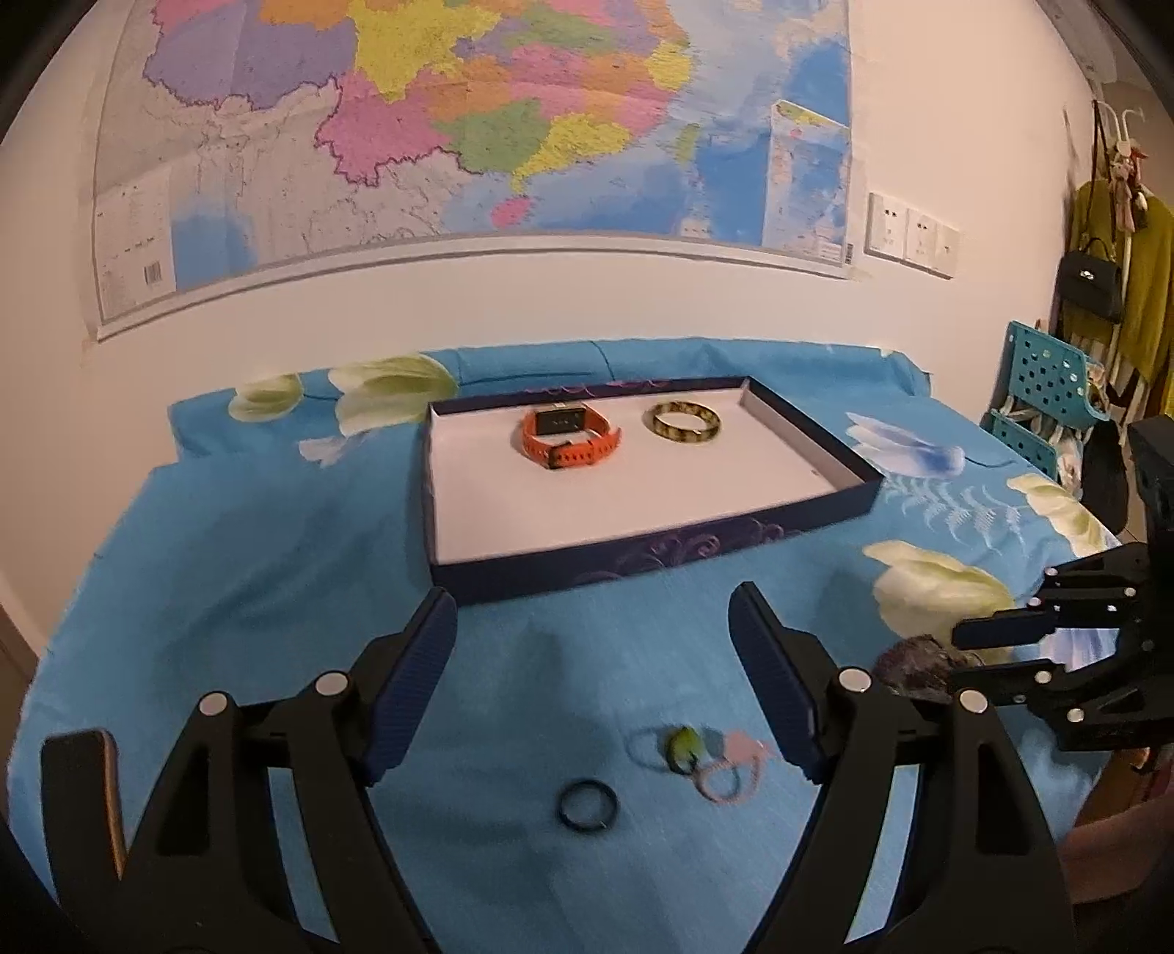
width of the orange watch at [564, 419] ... 2.8 in
